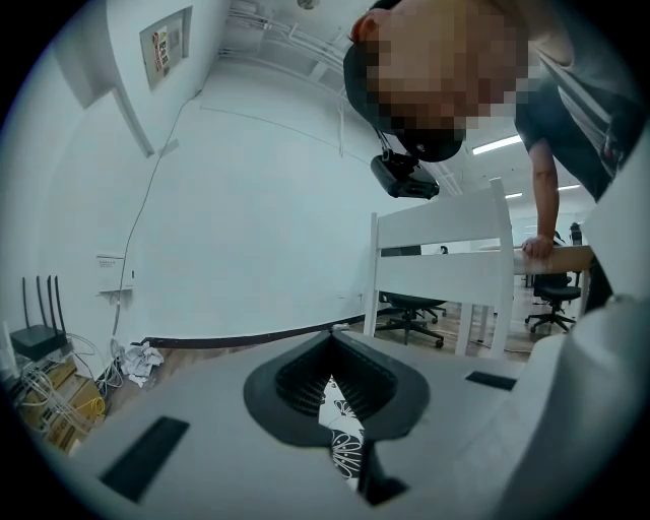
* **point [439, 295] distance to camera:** 296 mm
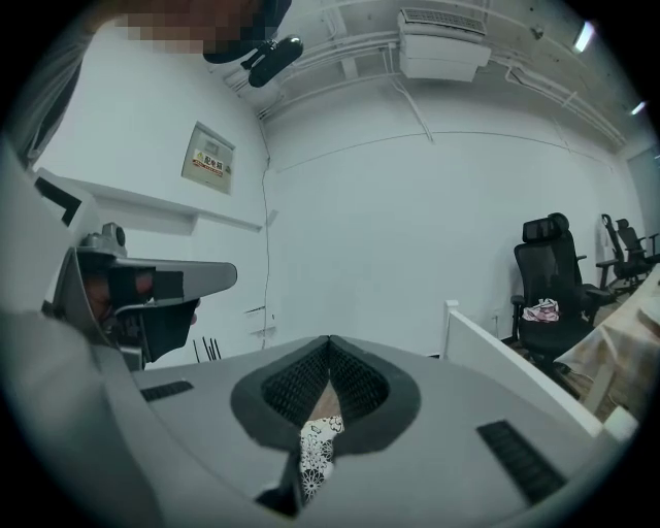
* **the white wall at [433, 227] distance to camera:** 1089 mm
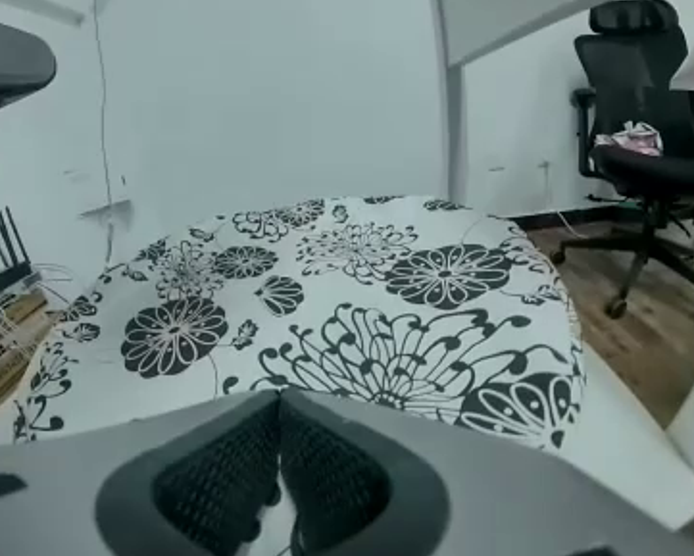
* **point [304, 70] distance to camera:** 1023 mm
